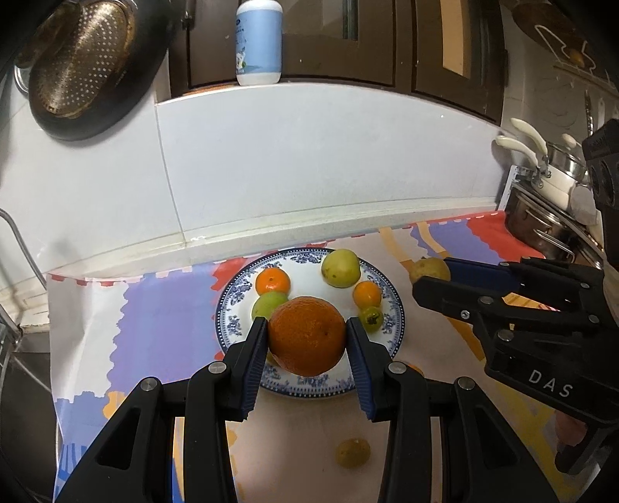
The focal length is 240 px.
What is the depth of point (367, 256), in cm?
34.7
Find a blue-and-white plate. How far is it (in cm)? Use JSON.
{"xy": [300, 262], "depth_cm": 33.0}
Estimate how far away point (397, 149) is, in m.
0.322
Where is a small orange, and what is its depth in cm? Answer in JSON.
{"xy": [271, 280], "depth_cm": 26.6}
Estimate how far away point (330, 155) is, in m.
0.302
